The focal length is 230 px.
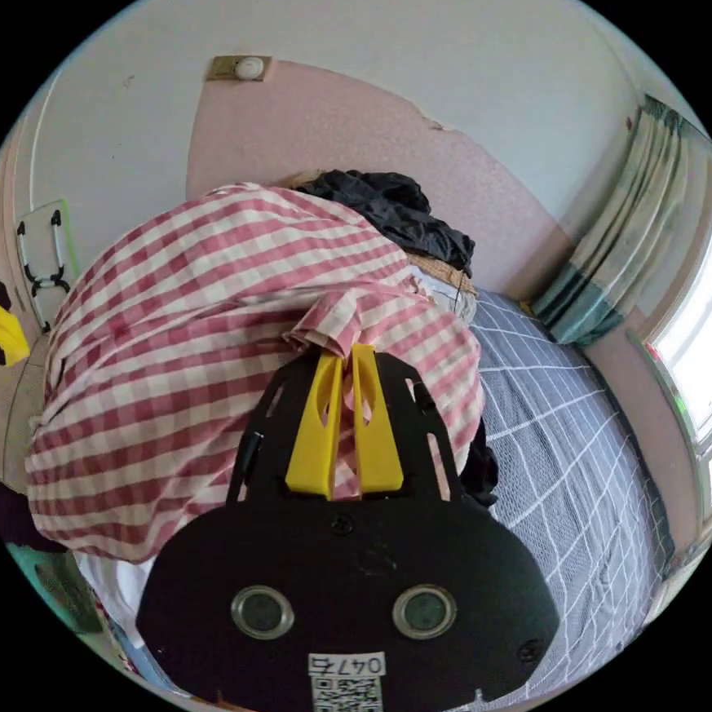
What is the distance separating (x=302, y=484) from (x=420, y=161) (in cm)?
81.9

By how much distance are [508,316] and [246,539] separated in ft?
3.681

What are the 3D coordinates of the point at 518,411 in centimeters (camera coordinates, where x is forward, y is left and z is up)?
(48.0, -40.6, -14.2)

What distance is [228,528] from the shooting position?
0.042 m

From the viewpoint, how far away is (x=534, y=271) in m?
0.977

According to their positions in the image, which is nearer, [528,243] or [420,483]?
[420,483]

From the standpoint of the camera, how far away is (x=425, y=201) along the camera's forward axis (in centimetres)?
54.7

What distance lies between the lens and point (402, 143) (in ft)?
1.588

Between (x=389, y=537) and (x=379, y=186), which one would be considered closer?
(x=389, y=537)

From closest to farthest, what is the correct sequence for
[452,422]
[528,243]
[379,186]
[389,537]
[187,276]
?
[389,537]
[187,276]
[452,422]
[379,186]
[528,243]

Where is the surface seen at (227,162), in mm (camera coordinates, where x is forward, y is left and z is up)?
(433, 357, 527)

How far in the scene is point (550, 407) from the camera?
21.34 inches

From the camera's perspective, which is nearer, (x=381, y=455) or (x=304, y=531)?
(x=304, y=531)

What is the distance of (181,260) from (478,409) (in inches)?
11.76

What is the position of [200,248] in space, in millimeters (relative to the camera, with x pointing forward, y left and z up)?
(126, 108, 73)

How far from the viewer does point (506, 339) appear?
710 millimetres

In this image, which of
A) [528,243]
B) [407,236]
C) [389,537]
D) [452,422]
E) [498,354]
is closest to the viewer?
[389,537]

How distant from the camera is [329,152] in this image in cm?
48.1

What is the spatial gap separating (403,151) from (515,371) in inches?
29.33

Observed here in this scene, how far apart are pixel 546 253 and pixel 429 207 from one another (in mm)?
863

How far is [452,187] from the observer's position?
2.005 feet

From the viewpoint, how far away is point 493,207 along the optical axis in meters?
0.682

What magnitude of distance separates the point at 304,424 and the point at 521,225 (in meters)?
1.184
